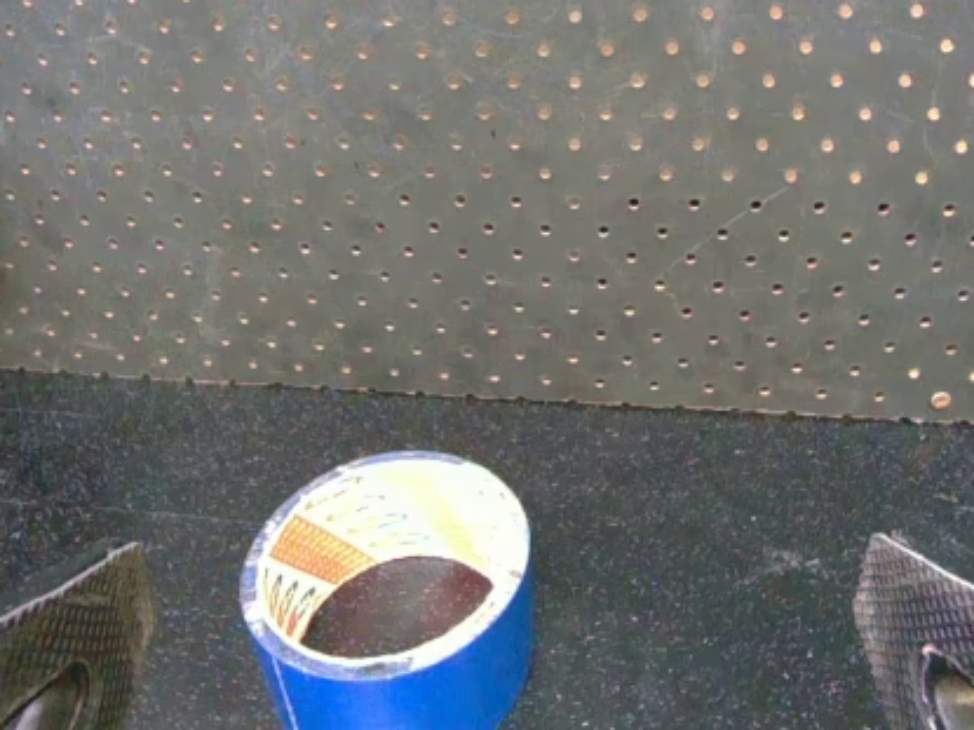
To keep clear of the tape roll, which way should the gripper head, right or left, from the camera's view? right
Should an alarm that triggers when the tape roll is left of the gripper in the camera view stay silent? no
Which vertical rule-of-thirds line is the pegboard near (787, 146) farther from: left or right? left
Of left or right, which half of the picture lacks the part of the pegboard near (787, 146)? left
